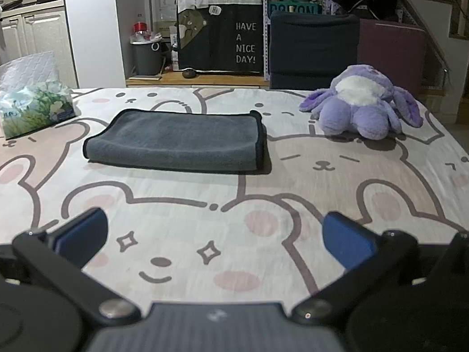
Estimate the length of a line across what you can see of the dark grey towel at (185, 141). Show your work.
Actual size ≈ 29.1 cm
Opposite edges: (85, 140), (265, 142)
Size in pixels = √((265 − 85)² + (142 − 140)²) = 180 px
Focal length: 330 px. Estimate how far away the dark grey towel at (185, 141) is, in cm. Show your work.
Distance from the camera = focal length × actual size / size in pixels = 330 × 29.1 / 180 = 53.4 cm
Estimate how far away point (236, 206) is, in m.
0.428
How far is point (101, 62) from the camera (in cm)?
232.5
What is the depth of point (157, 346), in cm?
4.7
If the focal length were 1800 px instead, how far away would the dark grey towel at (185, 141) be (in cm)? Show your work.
Distance from the camera = focal length × actual size / size in pixels = 1800 × 29.1 / 180 = 291.0 cm
